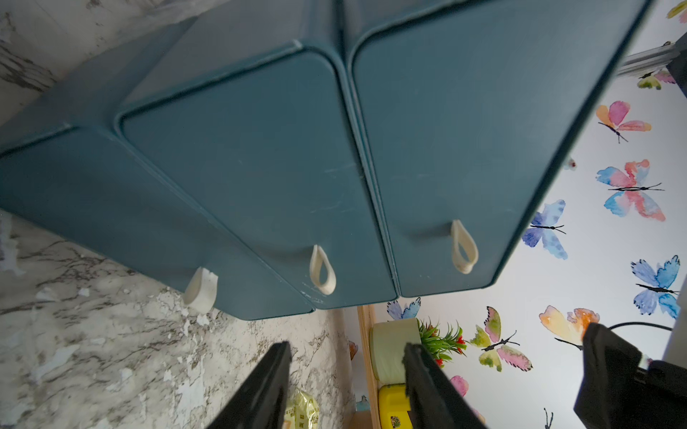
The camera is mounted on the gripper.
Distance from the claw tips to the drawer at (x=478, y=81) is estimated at 97 mm.
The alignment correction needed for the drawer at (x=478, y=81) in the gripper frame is 36 mm right and 90 mm up.
